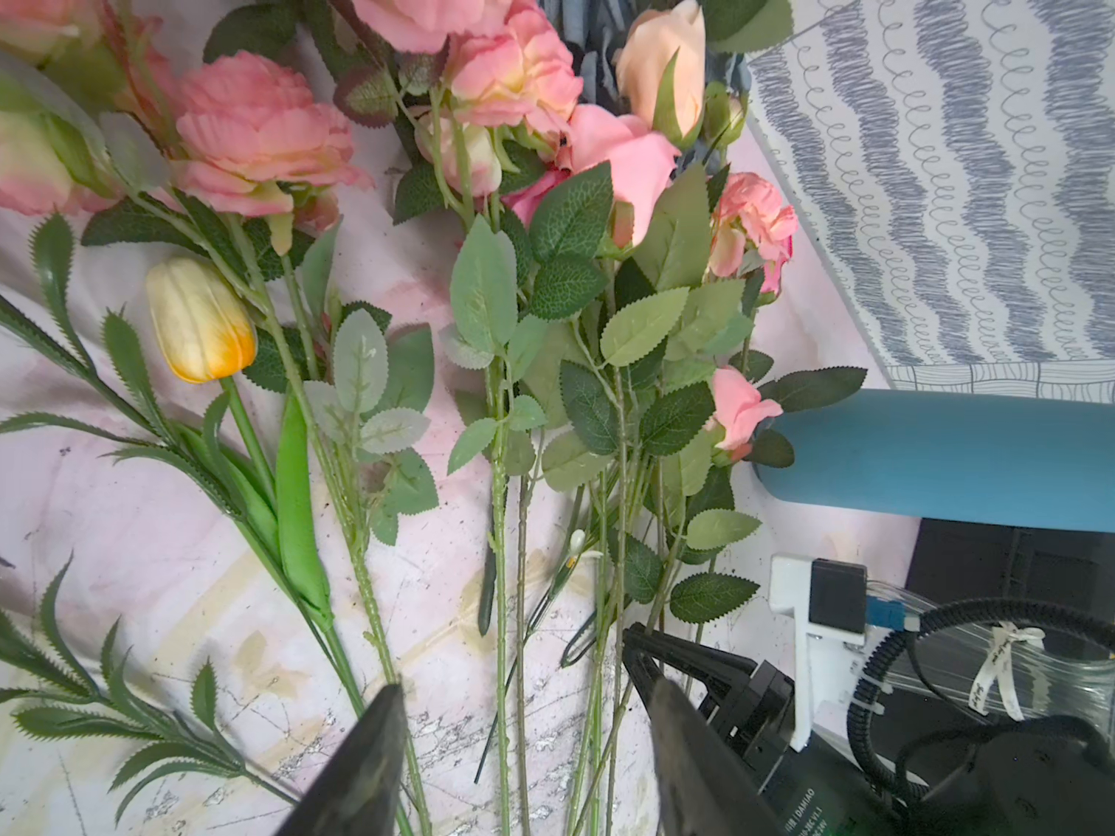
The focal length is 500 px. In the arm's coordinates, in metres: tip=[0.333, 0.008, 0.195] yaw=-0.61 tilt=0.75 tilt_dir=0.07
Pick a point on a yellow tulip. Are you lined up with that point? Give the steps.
Yellow tulip: pixel (207, 342)
Where the gripper would land, going straight down: (319, 540)
Offset right in the picture ≈ -0.043 m
Offset up in the picture ≈ 0.079 m
Picture right, in the arm's axes = (cos(yaw), sin(yaw)) = (cos(-0.61), sin(-0.61)) = (0.820, -0.573)
Picture up, in the arm's axes = (-sin(yaw), cos(yaw)) = (0.573, 0.820)
Move = offset right × picture right + offset up × picture up = -0.043 × (0.820, -0.573) + 0.079 × (0.573, 0.820) = (0.010, 0.089) m
New position = tip + move = (0.333, 0.008) + (0.010, 0.089) = (0.343, 0.097) m
Distance to move = √(0.010² + 0.089²) = 0.090 m
Lined up (within 0.02 m)? 0.090 ≥ 0.02, so no
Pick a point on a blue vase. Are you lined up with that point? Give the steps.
Blue vase: pixel (1029, 463)
Where the gripper would land, going straight down: (319, 540)
Offset right in the picture ≈ 0.369 m
Offset up in the picture ≈ 0.026 m
Picture right, in the arm's axes = (cos(yaw), sin(yaw)) = (cos(-0.61), sin(-0.61)) = (0.820, -0.573)
Picture up, in the arm's axes = (-sin(yaw), cos(yaw)) = (0.573, 0.820)
Move = offset right × picture right + offset up × picture up = 0.369 × (0.820, -0.573) + 0.026 × (0.573, 0.820) = (0.317, -0.190) m
New position = tip + move = (0.333, 0.008) + (0.317, -0.190) = (0.650, -0.182) m
Distance to move = √(0.317² + (-0.190)²) = 0.370 m
Lined up (within 0.02 m)? 0.370 ≥ 0.02, so no
